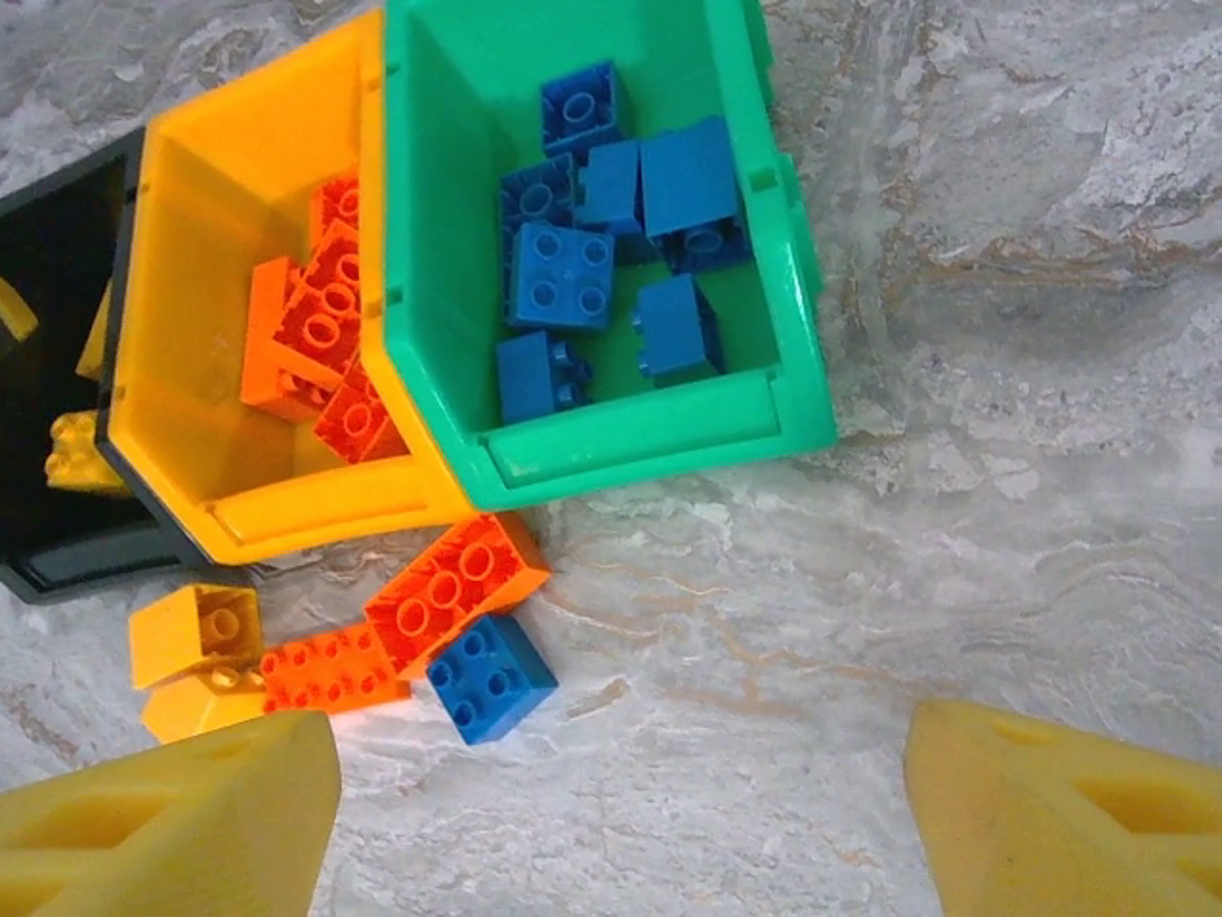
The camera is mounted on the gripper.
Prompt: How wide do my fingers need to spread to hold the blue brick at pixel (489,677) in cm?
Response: roughly 3.5 centimeters

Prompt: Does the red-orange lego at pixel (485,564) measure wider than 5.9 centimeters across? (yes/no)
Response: no

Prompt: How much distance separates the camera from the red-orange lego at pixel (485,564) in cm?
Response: roughly 26.6 centimeters

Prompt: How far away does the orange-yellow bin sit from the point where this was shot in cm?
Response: roughly 31.5 centimeters

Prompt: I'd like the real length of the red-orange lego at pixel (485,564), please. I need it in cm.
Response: roughly 6.7 centimeters

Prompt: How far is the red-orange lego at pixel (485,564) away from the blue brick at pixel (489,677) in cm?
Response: roughly 4.0 centimeters

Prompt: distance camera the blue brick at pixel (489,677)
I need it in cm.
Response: roughly 24.6 centimeters

